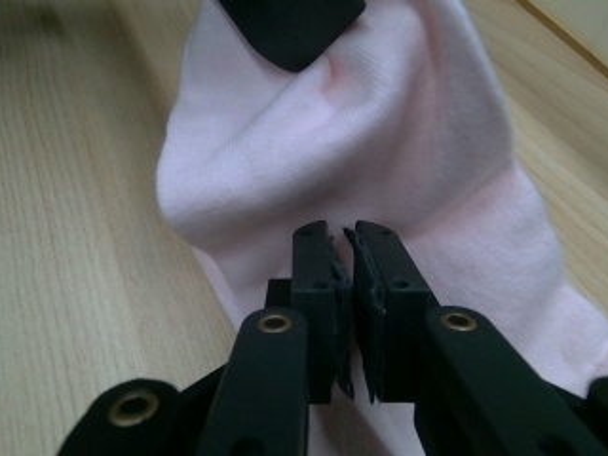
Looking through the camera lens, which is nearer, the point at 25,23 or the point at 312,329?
the point at 312,329

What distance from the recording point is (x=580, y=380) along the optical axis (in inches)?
3.52

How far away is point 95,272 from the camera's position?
0.115m

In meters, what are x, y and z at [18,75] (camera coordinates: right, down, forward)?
(-0.110, -0.059, 0.158)

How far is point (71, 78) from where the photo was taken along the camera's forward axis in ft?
0.516

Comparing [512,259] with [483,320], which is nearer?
[483,320]

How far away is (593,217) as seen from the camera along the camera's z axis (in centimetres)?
12.9

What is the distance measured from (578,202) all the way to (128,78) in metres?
0.166

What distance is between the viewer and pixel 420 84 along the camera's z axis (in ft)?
0.288

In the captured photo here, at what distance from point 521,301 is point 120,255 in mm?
105

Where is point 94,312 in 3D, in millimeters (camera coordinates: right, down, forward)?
(-56, 22, 109)

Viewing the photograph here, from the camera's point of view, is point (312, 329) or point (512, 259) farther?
point (512, 259)

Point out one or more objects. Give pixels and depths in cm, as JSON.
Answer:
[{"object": "sock", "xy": [360, 143], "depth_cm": 8.3}]

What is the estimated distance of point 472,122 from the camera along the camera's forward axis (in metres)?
0.090

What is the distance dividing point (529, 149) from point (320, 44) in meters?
0.103

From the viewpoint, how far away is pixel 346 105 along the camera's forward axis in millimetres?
79

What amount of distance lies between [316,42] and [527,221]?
2.48 inches

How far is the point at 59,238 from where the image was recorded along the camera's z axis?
121 millimetres
